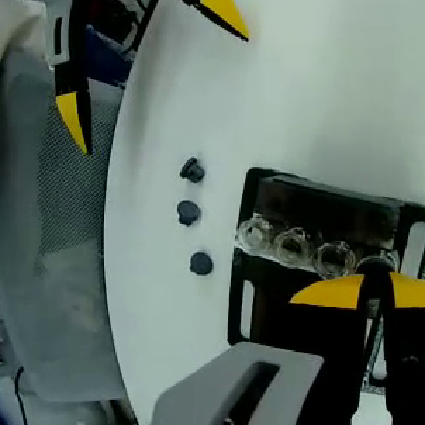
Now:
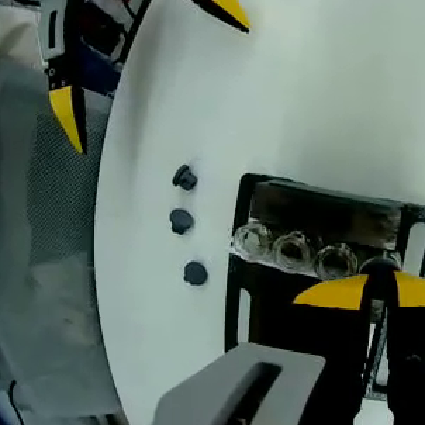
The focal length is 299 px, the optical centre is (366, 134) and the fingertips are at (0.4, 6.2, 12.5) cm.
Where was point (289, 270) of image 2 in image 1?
[289, 265]
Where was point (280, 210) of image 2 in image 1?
[283, 206]
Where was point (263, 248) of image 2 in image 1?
[265, 242]
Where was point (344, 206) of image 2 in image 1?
[345, 203]
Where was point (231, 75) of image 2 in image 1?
[238, 73]
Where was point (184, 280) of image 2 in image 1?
[190, 269]
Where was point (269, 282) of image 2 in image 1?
[271, 275]
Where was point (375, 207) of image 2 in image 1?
[375, 206]
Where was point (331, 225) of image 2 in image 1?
[332, 223]
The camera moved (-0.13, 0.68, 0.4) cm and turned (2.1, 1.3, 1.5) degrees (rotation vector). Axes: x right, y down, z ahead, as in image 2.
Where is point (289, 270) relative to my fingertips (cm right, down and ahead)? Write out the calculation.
Same point in image 1: (289, 265)
Lens distortion: too large to triangulate
Estimated depth ≈ 13.4 cm
Right of the camera ≈ -3.9 cm
Down from the camera ≈ 6.7 cm
Offset = (right, down, depth) - fingertips = (-3.9, 6.7, 13.4) - (0.4, 6.2, 12.5) = (-4.3, 0.5, 0.9) cm
Between the fingers? maybe
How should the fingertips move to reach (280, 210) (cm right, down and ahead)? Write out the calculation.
Same point in image 1: (283, 206)
Lens distortion: small
Without the rotation = (283, 206) rotated by (-2.1, -1.3, -1.5) degrees = (277, 221)
Disparity in y = 221 - 210 = 11 px
Pixels from centre = 221 - 134 = 87 px
Depth = (focal length * move down - pixels from centre * move ahead) / disparity = (299 * 0.68 - 87 * 0.4) / 11 = (203.32 - 34.8) / 11 = 168.52 / 11 = 15.3 cm
Right of the camera ≈ -4.6 cm
Down from the camera ≈ 4.1 cm
Offset = (right, down, depth) - fingertips = (-4.6, 4.1, 15.3) - (0.4, 6.2, 12.5) = (-5.0, -2.1, 2.8) cm
Between the fingers? no
